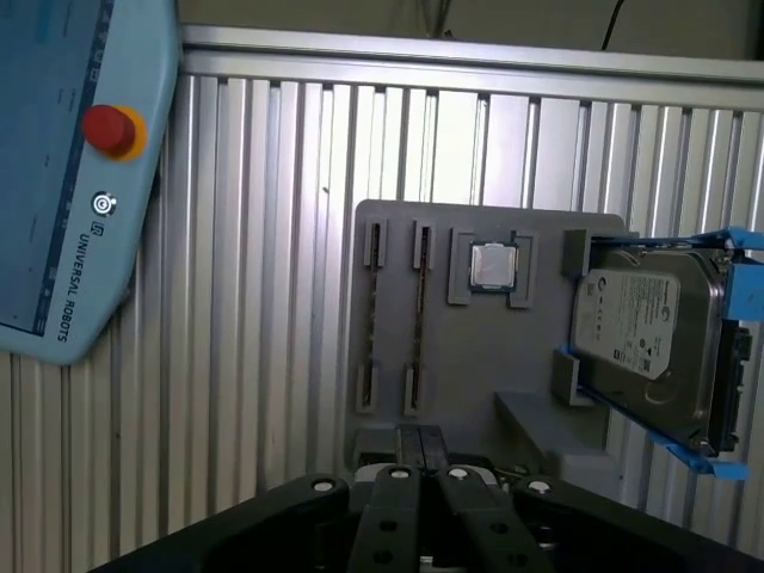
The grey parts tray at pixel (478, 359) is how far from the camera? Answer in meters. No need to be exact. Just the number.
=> 0.37
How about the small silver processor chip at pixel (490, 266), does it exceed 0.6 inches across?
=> Yes.
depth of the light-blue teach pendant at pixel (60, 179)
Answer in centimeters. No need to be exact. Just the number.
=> 33
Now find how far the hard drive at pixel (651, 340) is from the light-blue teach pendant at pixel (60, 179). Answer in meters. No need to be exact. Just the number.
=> 0.40
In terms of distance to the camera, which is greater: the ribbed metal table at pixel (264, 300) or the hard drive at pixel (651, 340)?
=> ribbed metal table
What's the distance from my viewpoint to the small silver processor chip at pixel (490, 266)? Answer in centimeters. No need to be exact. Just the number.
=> 35
